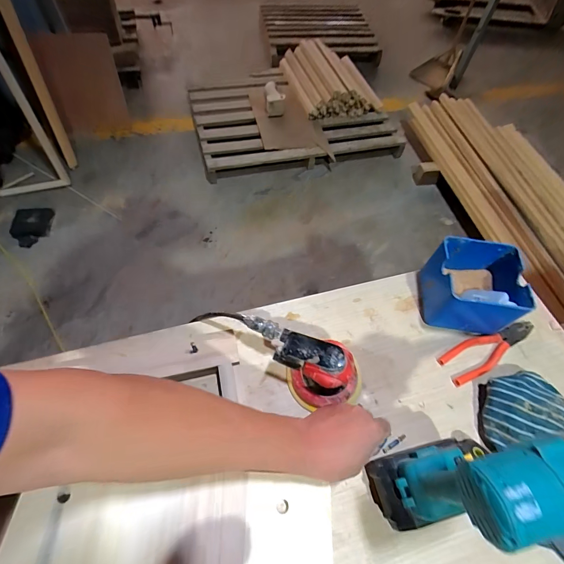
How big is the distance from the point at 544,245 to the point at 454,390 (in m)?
1.25

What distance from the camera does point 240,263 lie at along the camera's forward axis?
1.51 m

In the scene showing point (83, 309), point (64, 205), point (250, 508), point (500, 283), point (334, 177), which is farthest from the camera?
point (334, 177)

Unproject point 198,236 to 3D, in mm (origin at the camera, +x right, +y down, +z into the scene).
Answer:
(-404, -220, 1531)

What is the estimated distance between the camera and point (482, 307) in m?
0.48

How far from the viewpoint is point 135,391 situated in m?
0.26

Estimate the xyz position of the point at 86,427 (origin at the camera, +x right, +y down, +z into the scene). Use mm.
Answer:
(-143, 106, 231)

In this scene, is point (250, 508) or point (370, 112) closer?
point (250, 508)

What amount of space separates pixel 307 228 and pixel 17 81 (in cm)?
139.4

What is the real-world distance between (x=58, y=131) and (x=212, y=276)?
99.4 cm

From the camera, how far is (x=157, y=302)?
135.7cm

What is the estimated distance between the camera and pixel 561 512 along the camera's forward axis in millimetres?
208

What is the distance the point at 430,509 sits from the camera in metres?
0.34

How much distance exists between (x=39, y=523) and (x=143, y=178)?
1542 mm

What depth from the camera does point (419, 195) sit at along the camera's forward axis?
1.81 m

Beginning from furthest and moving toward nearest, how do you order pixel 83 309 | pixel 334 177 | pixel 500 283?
pixel 334 177 > pixel 83 309 > pixel 500 283

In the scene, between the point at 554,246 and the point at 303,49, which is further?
the point at 303,49

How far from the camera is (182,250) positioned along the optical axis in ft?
4.88

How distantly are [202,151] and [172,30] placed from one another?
3.183ft

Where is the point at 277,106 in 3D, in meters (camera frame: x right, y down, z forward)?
(-0.027, -1.022, 1.836)

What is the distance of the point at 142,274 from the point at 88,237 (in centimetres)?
34.5

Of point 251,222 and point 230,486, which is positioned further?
point 251,222

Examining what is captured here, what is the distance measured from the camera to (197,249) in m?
1.50
